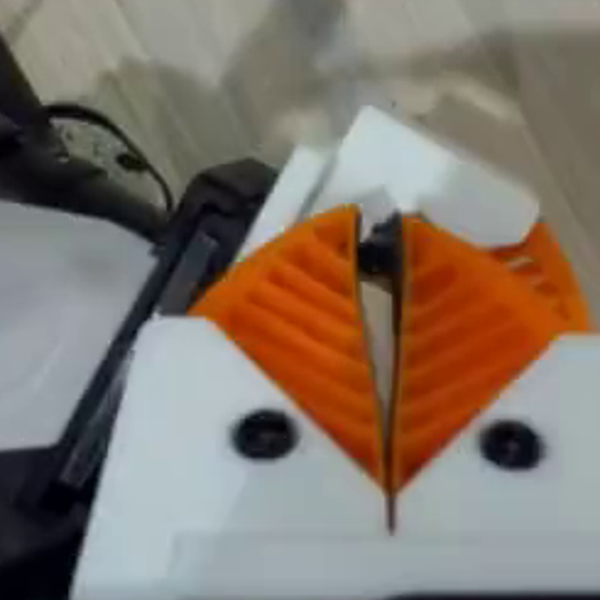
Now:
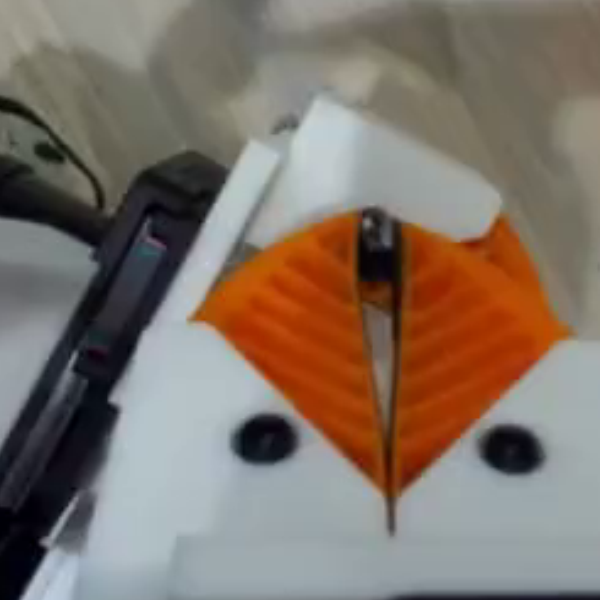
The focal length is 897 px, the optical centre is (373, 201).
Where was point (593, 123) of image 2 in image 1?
out of view
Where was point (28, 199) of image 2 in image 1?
[100, 199]
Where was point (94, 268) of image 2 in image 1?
[153, 262]
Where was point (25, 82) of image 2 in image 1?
[110, 96]
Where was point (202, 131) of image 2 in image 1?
[273, 145]
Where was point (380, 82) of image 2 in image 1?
[441, 97]
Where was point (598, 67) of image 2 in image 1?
out of view
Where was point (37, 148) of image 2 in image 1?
[119, 157]
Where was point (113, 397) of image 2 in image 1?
hidden
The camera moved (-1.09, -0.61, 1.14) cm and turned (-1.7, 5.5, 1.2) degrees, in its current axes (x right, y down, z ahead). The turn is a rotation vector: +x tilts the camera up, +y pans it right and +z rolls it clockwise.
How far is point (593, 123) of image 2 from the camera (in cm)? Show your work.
Same point in image 1: out of view, so can't triangulate
Depth ~ 38.6 cm
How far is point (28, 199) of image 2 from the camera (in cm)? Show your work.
Same point in image 1: (100, 199)
Lens distortion: small
Without the rotation = (100, 199) rotated by (1.7, -5.5, -1.2) degrees = (2, 179)
Disparity in x = 2 - 28 = -26 px
Pixels from centre = 2 - 373 = -371 px
Depth = (focal length * move right - pixels from centre * move ahead) / disparity = (897 * (-1.09) - (-371) * 1.14) / (-26) = (-977.73 - (-422.94)) / (-26) = -554.79 / (-26) = 21.3 cm
